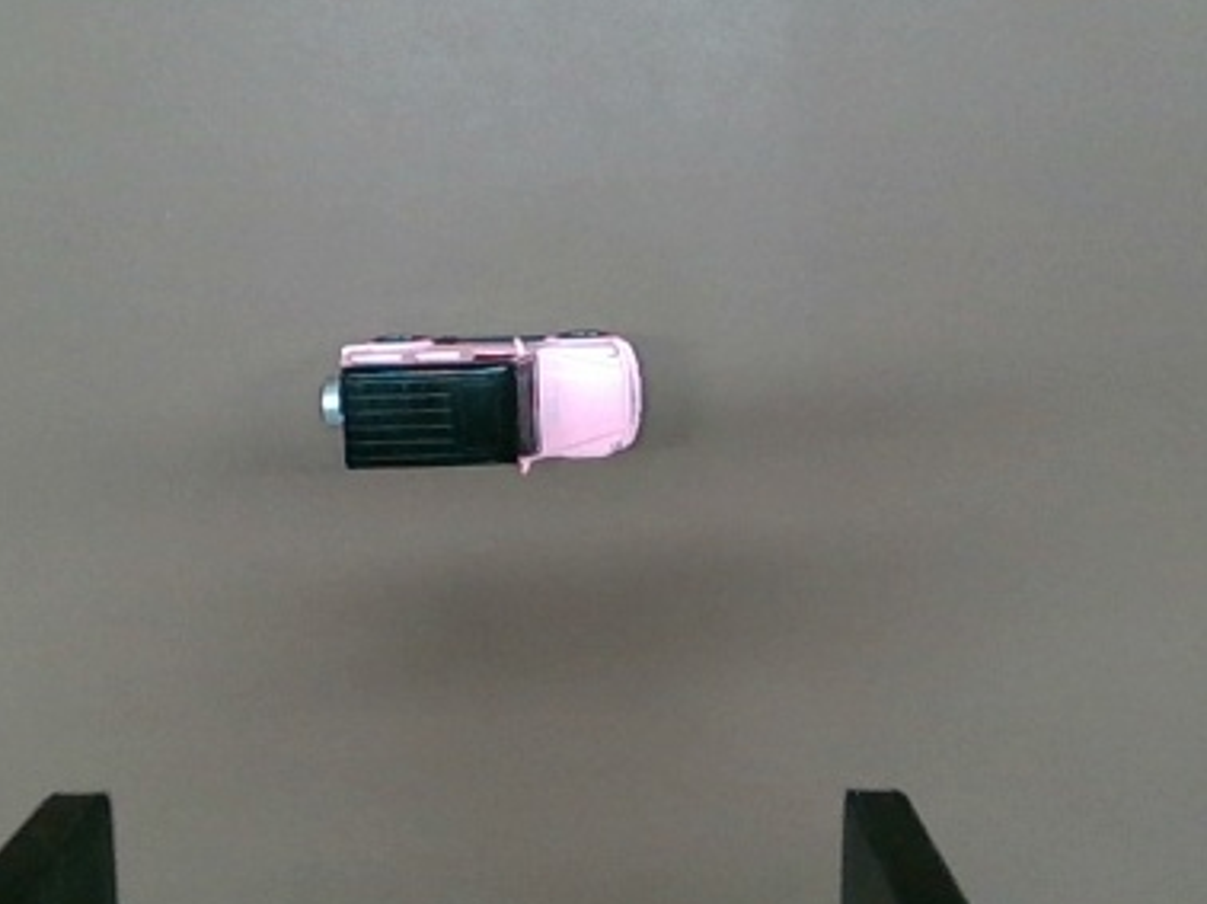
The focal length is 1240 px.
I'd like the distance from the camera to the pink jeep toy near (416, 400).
487 millimeters.
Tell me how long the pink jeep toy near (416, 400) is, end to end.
128 millimeters.
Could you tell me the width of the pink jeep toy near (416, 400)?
50 millimeters.
